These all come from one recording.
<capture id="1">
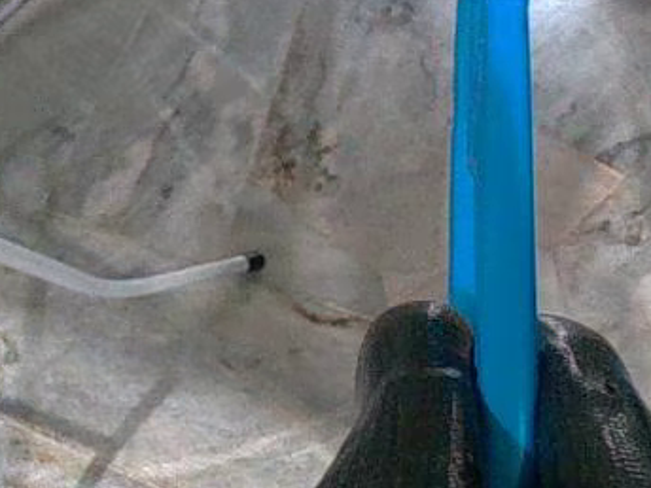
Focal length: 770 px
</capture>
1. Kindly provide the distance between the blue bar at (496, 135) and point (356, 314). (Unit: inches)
36.8 inches
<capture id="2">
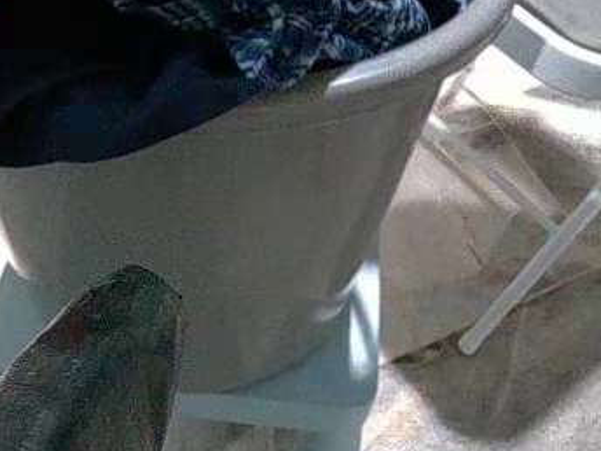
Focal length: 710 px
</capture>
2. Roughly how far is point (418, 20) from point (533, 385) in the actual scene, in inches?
27.2 inches
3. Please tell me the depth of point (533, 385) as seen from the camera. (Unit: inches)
34.5 inches
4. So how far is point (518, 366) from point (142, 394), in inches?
34.5 inches
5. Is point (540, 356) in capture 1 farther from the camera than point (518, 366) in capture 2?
nope
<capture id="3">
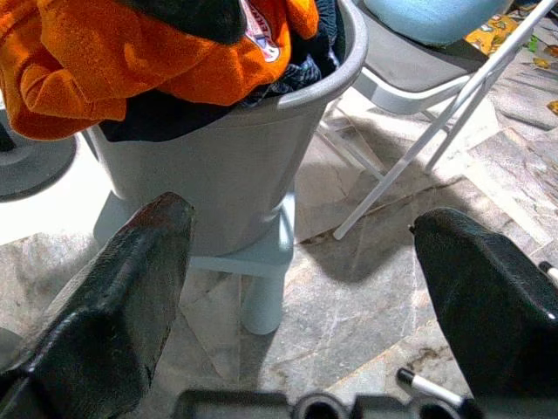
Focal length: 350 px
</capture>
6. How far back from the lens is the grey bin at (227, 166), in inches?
13.2 inches
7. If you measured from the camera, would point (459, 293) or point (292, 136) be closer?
point (459, 293)
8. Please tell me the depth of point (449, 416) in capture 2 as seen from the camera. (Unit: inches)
33.0 inches
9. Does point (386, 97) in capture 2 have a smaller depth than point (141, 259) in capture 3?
nope
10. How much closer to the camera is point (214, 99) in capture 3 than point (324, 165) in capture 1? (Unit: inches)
39.3 inches
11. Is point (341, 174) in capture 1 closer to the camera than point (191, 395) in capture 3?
nope
